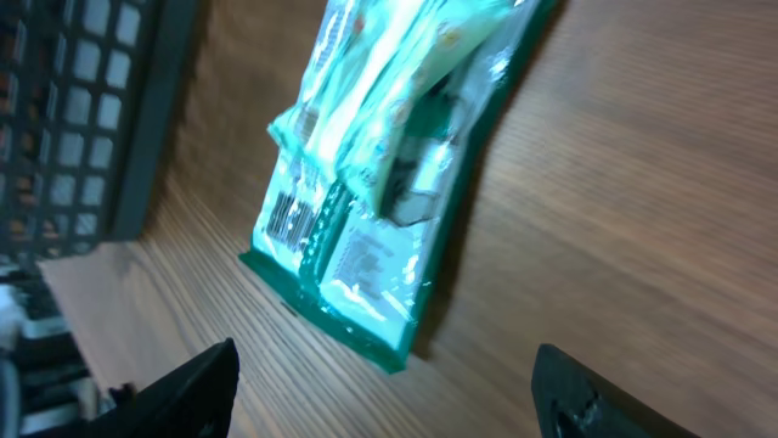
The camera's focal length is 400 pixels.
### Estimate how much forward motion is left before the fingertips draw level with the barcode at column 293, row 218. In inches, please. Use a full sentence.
The axial distance from the jaws to the barcode at column 293, row 218 is 6.1 inches.

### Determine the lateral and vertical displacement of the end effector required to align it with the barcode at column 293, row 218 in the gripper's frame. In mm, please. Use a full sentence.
To center the barcode at column 293, row 218 on the tool axis, the gripper moves 59 millimetres to the left and 32 millimetres down.

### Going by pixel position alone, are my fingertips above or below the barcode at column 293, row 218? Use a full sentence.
The fingertips appear below the barcode at column 293, row 218 in the camera image.

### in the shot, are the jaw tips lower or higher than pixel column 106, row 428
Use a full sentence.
The jaw tips are higher in the shot.

